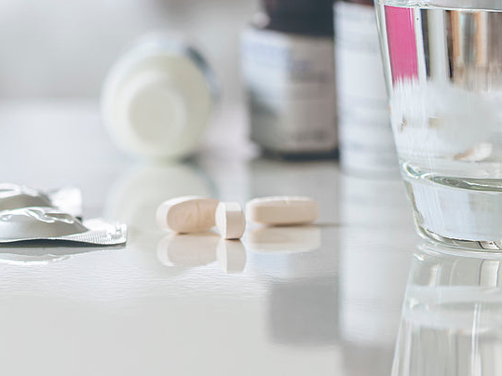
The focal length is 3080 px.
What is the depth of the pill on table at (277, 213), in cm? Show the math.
Opposite edges: (244, 211), (318, 210)
Physical size ≈ 2.2 cm
Size in the image = √((318 − 244)² + (211 − 210)²) = 74 px
Distance = focal length × physical size / size in the image = 3080 × 2.2 / 74 = 91.6 cm
